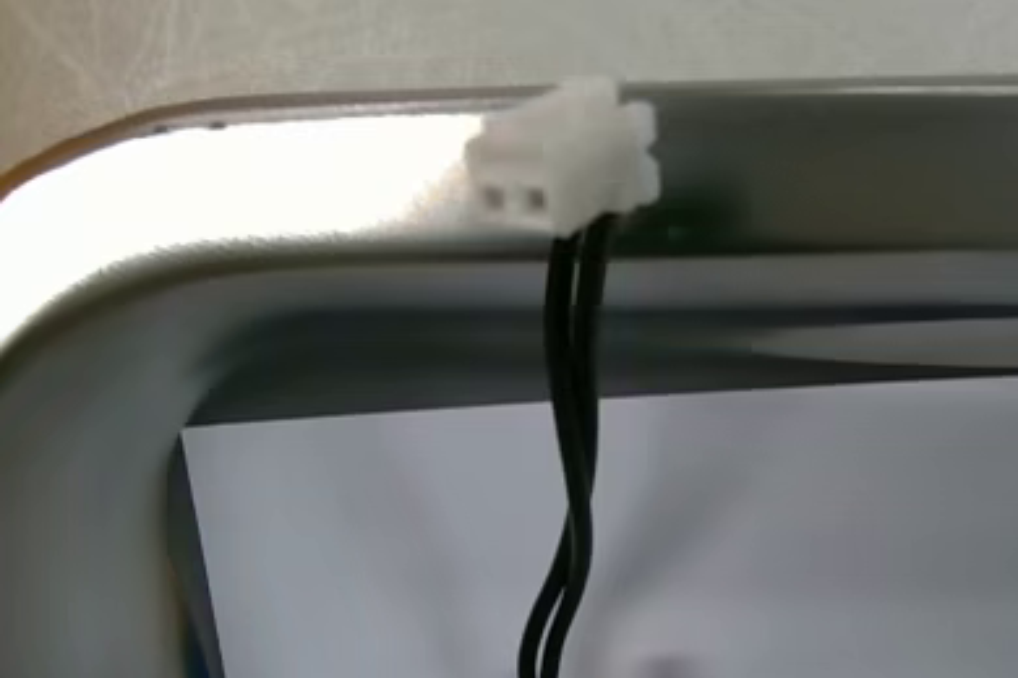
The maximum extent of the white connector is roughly 1.4cm.
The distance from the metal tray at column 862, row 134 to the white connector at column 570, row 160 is 2.0cm.
